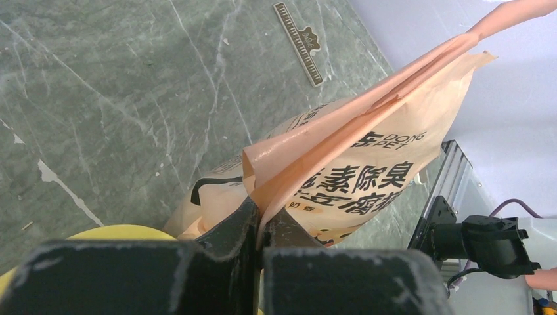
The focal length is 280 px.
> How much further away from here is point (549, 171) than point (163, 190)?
about 12.5 inches
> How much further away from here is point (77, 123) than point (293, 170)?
about 6.5 inches
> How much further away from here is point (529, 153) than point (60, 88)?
about 13.7 inches
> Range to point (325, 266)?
about 1.3 inches
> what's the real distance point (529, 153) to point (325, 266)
about 31.7 inches
